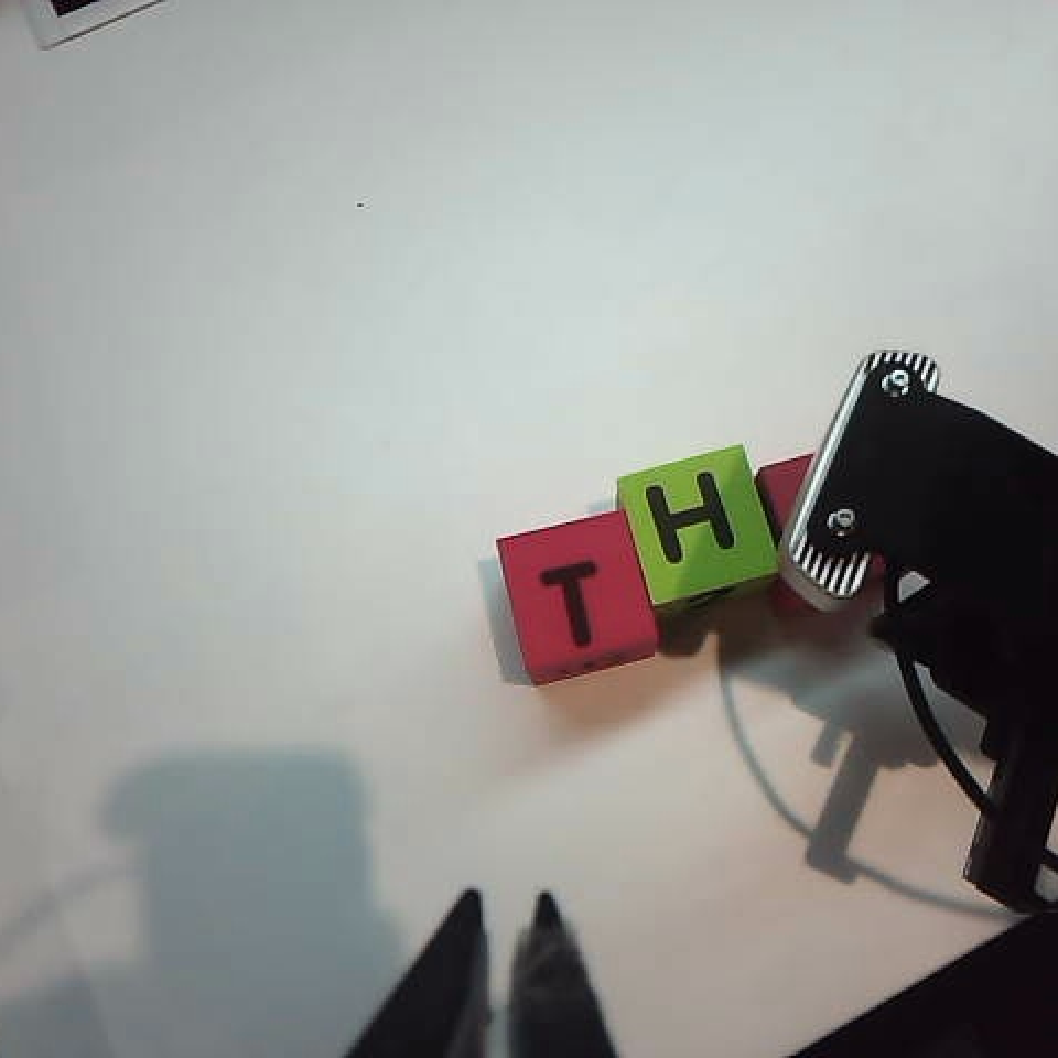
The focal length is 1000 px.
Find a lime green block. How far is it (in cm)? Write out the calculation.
Location: (704, 541)
Edges: (678, 462), (717, 593)
Size in the image = √((717 - 678)² + (593 - 462)²) = 137 px
True size ≈ 5.2 cm
Distance = focal length × true size / size in the image = 1000 × 5.2 / 137 = 38.0 cm
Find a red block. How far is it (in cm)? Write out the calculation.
Location: (576, 589)
Edges: (511, 613), (642, 581)
Size in the image = √((642 - 511)² + (613 - 581)²) = 135 px
True size ≈ 4.9 cm
Distance = focal length × true size / size in the image = 1000 × 4.9 / 135 = 36.3 cm
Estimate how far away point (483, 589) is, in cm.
41.8
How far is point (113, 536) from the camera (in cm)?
42.5
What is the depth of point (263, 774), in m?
0.399
